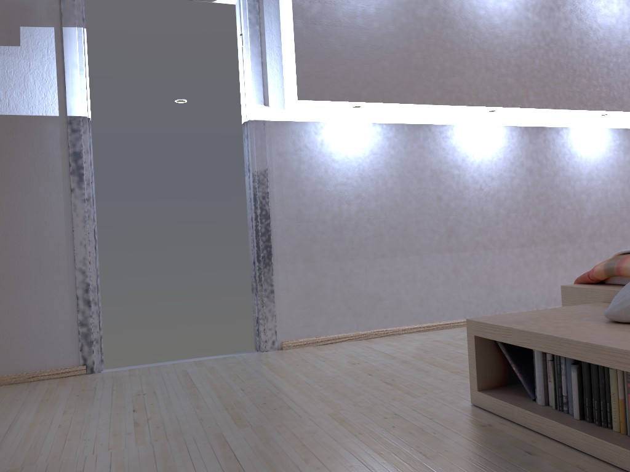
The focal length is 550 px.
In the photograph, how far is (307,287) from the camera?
3.17 m

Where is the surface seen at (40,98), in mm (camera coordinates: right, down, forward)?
(-1367, -684, 2714)

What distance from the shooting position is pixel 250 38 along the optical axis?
3.08 m

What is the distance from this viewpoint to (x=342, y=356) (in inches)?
112

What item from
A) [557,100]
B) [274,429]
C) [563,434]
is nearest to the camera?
[563,434]

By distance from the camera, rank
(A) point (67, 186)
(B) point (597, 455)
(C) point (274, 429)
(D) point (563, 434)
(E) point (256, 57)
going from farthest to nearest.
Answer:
(E) point (256, 57) > (A) point (67, 186) > (C) point (274, 429) > (D) point (563, 434) > (B) point (597, 455)

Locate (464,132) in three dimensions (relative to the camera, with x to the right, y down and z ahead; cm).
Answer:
(98, -68, 356)

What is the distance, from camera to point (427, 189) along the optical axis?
3458 mm

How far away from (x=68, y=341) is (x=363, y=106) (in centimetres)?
203

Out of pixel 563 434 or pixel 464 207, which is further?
pixel 464 207

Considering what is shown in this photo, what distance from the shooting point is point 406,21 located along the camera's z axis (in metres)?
3.18

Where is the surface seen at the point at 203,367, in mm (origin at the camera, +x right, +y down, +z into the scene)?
(-568, 668, 2773)

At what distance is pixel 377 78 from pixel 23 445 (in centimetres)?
244

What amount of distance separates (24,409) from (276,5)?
7.97 ft

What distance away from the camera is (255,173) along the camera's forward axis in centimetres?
307

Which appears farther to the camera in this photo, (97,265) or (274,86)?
(274,86)

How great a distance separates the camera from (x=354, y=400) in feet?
6.79

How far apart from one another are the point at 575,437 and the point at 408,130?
2.28m

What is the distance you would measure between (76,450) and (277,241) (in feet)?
5.35

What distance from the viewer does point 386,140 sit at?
3.37 metres

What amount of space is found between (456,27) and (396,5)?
416 millimetres

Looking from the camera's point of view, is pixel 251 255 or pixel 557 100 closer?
pixel 251 255

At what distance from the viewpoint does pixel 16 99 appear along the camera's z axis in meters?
2.68
